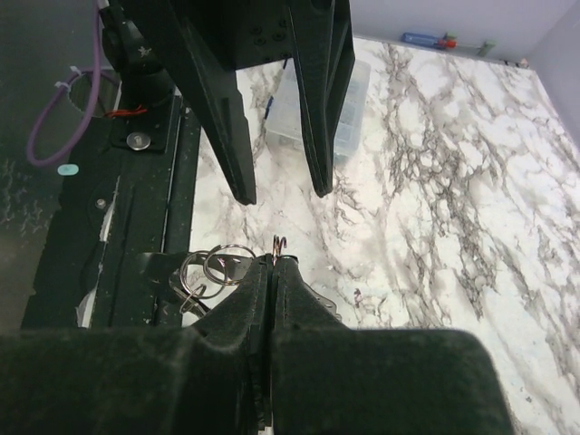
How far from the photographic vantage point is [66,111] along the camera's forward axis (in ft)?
1.55

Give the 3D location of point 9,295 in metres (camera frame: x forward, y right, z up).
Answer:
(0.359, -0.290, -0.078)

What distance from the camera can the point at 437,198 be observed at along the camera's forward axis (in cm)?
54.5

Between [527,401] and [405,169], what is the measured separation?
347mm

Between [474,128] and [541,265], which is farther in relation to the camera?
[474,128]

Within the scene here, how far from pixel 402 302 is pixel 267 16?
1.258 ft

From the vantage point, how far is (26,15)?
535 millimetres

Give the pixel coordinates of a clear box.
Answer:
[352, 113]

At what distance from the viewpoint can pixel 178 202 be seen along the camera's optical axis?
455 mm

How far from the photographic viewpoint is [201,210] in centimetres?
45.2

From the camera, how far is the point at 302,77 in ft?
0.45

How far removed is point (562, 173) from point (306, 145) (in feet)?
2.26

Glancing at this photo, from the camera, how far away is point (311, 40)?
13.1 centimetres

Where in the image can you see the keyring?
(279, 242)

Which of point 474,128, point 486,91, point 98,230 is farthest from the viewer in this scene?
point 486,91

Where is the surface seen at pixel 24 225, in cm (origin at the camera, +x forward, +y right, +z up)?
(39.5, -30.1, -0.6)

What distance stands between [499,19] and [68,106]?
2.735ft

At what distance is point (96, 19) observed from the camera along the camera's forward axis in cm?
39.9

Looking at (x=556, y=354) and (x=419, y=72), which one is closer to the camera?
(x=556, y=354)
